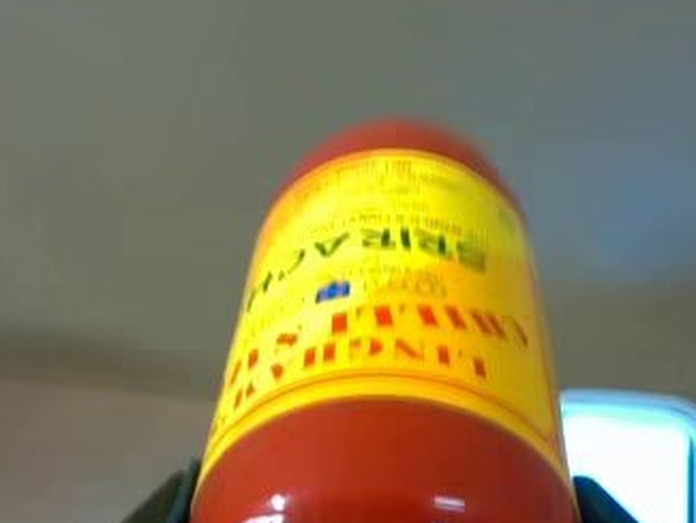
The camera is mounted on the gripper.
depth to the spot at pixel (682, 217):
31 centimeters
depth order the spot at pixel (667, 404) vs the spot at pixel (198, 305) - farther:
the spot at pixel (198, 305)
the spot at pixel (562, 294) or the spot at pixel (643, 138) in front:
the spot at pixel (643, 138)
